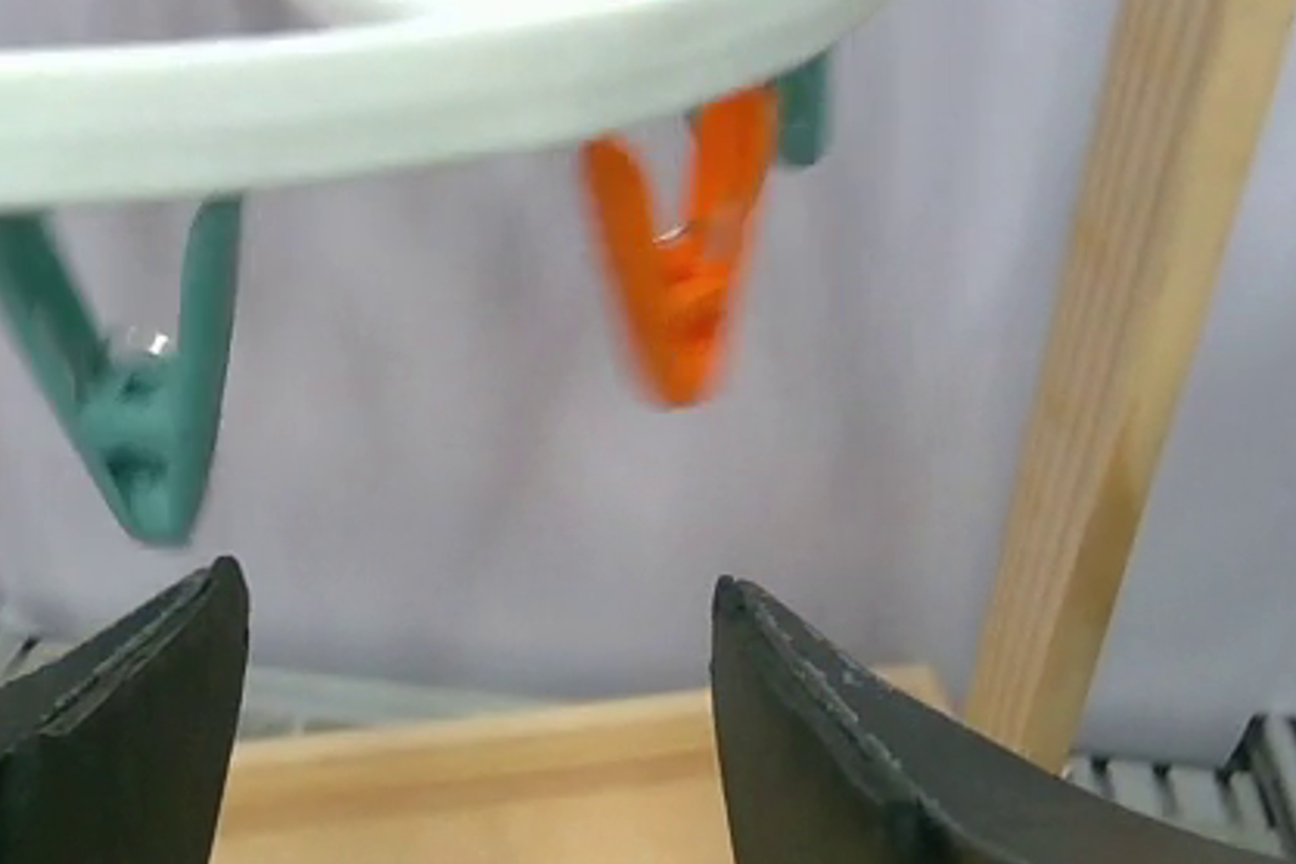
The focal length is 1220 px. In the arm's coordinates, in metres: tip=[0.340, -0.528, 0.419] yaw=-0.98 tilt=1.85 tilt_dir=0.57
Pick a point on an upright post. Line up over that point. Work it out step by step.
Upright post: at (1151, 231)
Going straight down, the gripper lands: below the image
Gap right in the image ≈ 0.163 m
Gap up in the image ≈ 0.181 m
Image right, in the arm's axes = (cos(yaw), sin(yaw)) = (cos(-0.98), sin(-0.98)) = (0.557, -0.830)
Image up, in the arm's axes = (-sin(yaw), cos(yaw)) = (0.830, 0.557)
Move = gap right · image right + gap up · image up = 0.163 · (0.557, -0.830) + 0.181 · (0.830, 0.557) = (0.241, -0.034) m
New position = tip + move = (0.340, -0.528) + (0.241, -0.034) = (0.581, -0.562) m
Length of the move = √(0.241² + (-0.034)²) = 0.243 m
Lined up before moving (within 0.02 m)? 0.243 ≥ 0.02, so no
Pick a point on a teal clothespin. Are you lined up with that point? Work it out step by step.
Teal clothespin: at (141, 405)
Going straight down, the gripper lands: below the image
Gap right in the image ≈ -0.045 m
Gap up in the image ≈ 0.026 m
Image right, in the arm's axes = (cos(yaw), sin(yaw)) = (cos(-0.98), sin(-0.98)) = (0.557, -0.830)
Image up, in the arm's axes = (-sin(yaw), cos(yaw)) = (0.830, 0.557)
Move = gap right · image right + gap up · image up = -0.045 · (0.557, -0.830) + 0.026 · (0.830, 0.557) = (-0.003, 0.052) m
New position = tip + move = (0.340, -0.528) + (-0.003, 0.052) = (0.337, -0.476) m
Length of the move = √((-0.003)² + 0.052²) = 0.052 m
Lined up (within 0.02 m)? 0.052 ≥ 0.02, so no
